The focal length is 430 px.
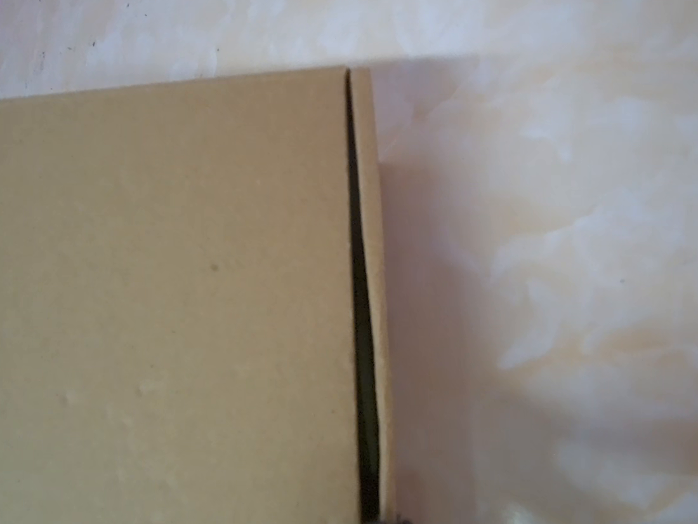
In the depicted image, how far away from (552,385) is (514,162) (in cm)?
6.4

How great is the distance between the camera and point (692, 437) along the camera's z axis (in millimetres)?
94

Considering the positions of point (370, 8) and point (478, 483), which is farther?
point (370, 8)

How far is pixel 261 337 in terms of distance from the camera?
0.391 feet

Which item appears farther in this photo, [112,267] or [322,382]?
[112,267]

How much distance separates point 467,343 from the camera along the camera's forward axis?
0.433 ft

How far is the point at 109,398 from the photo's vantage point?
0.412 feet

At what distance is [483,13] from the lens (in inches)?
5.84

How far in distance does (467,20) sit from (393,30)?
1.22 inches

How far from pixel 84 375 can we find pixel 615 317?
0.152 meters

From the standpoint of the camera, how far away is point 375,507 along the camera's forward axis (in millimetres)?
102

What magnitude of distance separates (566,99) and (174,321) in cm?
13.0

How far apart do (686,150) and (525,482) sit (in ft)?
0.306

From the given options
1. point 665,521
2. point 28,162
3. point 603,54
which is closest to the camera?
point 665,521

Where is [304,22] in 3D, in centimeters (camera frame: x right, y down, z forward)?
(-1.9, -9.9, 20.4)

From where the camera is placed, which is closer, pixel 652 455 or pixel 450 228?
pixel 652 455

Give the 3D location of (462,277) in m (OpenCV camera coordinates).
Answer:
(0.038, 0.005, 0.137)

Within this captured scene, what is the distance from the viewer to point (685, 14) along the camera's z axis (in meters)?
0.111

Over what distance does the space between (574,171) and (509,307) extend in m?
0.041

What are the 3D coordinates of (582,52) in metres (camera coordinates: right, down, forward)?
(0.069, -0.057, 0.126)

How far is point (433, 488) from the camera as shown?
0.429ft

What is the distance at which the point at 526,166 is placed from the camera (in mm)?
130

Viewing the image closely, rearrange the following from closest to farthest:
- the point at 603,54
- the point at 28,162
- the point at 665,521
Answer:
the point at 665,521 → the point at 603,54 → the point at 28,162
